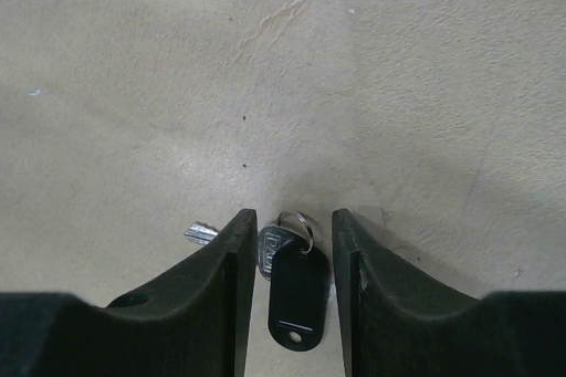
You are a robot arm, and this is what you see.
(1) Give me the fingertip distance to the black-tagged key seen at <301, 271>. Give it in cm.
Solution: 2.4
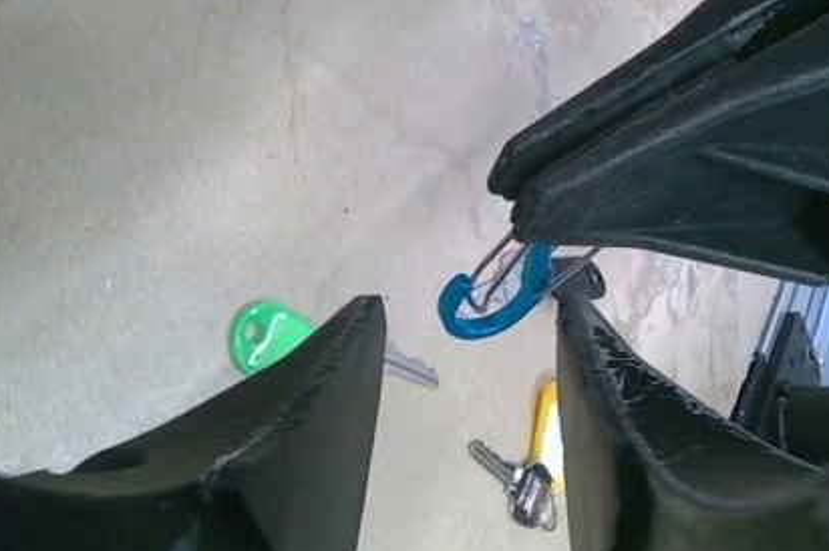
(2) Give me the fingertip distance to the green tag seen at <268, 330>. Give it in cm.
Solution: 10.7
